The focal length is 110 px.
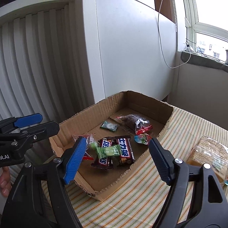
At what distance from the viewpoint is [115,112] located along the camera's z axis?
328 mm

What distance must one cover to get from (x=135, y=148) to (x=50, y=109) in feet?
0.96

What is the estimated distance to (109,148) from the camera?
0.20 meters

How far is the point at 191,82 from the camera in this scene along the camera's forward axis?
0.56m

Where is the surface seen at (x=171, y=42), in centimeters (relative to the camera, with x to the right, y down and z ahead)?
(33.8, -41.7, 46.4)

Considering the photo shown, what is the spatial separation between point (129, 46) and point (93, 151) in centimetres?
30.4

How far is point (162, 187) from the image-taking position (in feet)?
0.48

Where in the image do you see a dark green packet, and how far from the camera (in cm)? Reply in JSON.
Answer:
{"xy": [108, 125], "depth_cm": 28.2}

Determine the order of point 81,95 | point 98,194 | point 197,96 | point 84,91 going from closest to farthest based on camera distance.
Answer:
point 98,194 → point 84,91 → point 81,95 → point 197,96

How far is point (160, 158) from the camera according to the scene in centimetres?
8.0

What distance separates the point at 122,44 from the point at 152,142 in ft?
0.90

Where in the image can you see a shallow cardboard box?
(167,121)

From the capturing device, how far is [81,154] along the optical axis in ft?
0.32

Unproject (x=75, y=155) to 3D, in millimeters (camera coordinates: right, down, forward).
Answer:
(-34, 37, 87)

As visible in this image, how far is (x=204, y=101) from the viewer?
1.748ft

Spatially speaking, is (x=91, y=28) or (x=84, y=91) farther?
(x=84, y=91)

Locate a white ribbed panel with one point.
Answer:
(19, 70)

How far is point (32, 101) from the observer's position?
0.878 ft

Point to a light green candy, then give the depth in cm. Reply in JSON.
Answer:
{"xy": [109, 151], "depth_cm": 19.2}

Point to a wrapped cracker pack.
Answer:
[210,156]

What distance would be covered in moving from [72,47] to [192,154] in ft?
1.25

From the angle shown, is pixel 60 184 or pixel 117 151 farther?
pixel 117 151
